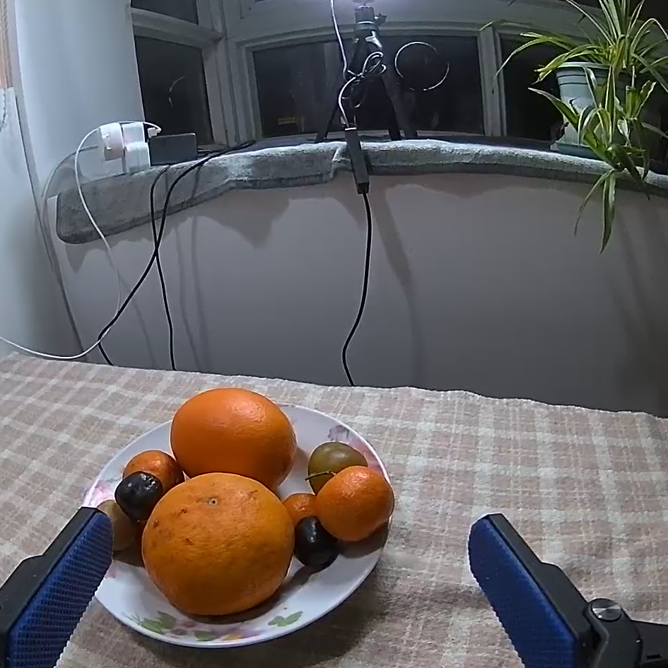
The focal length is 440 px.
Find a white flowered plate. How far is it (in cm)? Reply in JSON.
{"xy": [129, 594], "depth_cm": 19.3}
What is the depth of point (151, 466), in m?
0.24
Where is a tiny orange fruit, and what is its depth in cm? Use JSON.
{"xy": [357, 498], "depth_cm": 18.9}
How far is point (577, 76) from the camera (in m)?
0.30
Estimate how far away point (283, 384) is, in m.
0.39
